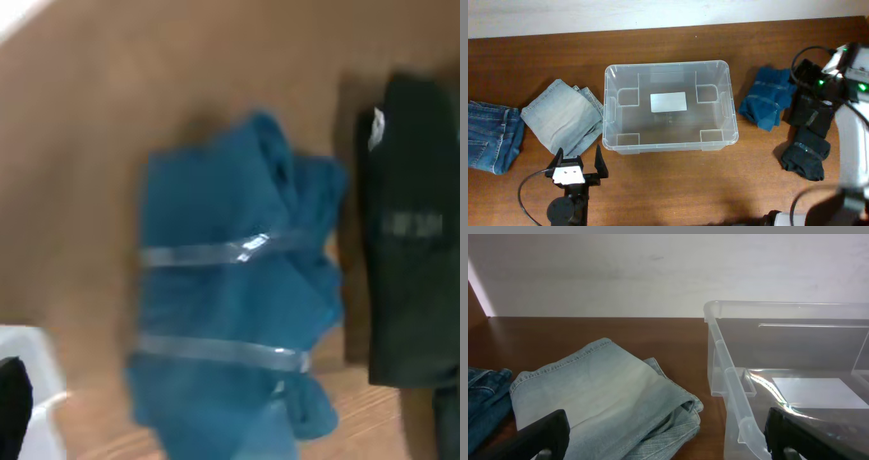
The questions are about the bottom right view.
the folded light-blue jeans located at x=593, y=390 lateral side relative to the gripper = Left
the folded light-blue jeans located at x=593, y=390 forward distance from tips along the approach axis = 178 mm
